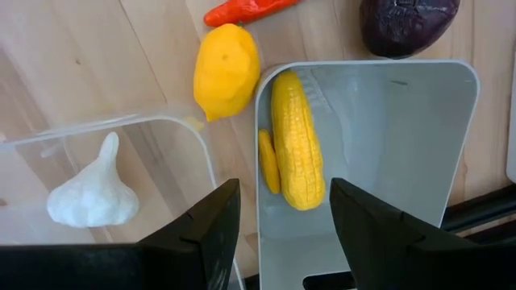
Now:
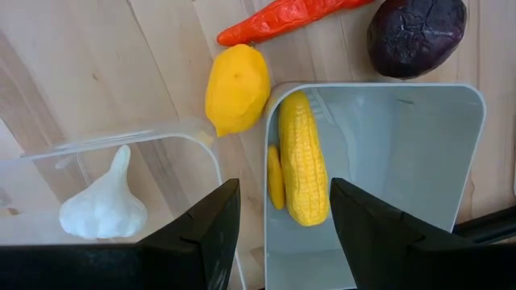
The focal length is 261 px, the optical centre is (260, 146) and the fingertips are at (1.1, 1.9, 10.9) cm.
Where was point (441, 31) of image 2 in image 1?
[435, 6]
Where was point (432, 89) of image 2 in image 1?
[425, 65]
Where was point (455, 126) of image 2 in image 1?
[449, 105]
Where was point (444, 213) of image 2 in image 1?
[435, 201]
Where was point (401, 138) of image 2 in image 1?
[394, 118]
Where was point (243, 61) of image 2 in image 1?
[231, 41]
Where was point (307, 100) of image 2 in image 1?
[299, 80]
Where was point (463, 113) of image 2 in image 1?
[457, 91]
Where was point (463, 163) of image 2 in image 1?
[454, 146]
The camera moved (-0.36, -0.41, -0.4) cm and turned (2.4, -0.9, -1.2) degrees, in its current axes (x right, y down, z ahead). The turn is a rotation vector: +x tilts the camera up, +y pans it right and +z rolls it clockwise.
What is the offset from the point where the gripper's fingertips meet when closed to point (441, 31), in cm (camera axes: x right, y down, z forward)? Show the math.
Same point in image 1: (435, 6)
Lens distortion: small
With the camera's turn undone = (435, 6) rotated by (-2.4, 0.9, 1.2) degrees = (440, 22)
Disparity in y = 22 − 31 = -9 px, too small to triangulate
Estimated depth ≈ 16.6 cm
Right of the camera ≈ 11.7 cm
Down from the camera ≈ -7.5 cm
From the fingertips = (right, down, depth) − fingertips = (11.7, -7.5, 16.6) − (1.1, 1.9, 10.9) = (10.6, -9.4, 5.7) cm
Between the fingers? no
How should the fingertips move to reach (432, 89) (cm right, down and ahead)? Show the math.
Same point in image 1: (425, 65)
Lens distortion: small
With the camera's turn undone = (425, 65) rotated by (-2.4, 0.9, 1.2) degrees = (430, 80)
Disparity in y = 80 − 89 = -9 px, too small to triangulate
Estimated depth ≈ 16.5 cm
Right of the camera ≈ 11.0 cm
Down from the camera ≈ -3.7 cm
From the fingertips = (right, down, depth) − fingertips = (11.0, -3.7, 16.5) − (1.1, 1.9, 10.9) = (9.9, -5.6, 5.6) cm
Between the fingers? no
